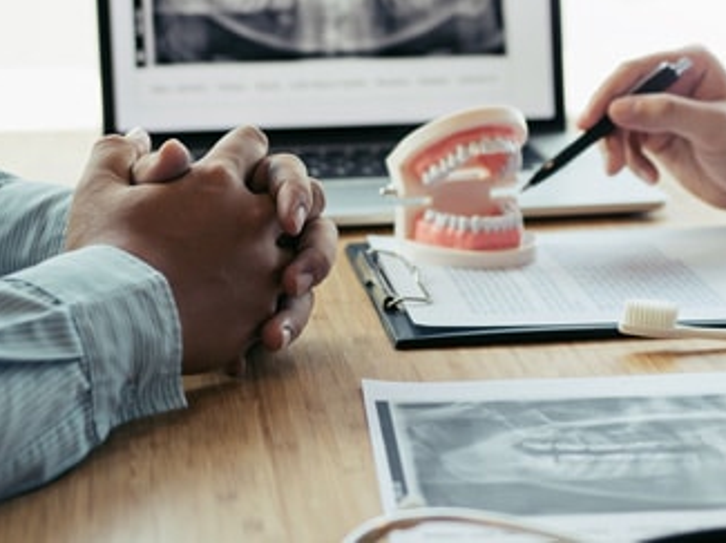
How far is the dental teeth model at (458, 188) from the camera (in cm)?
117.3
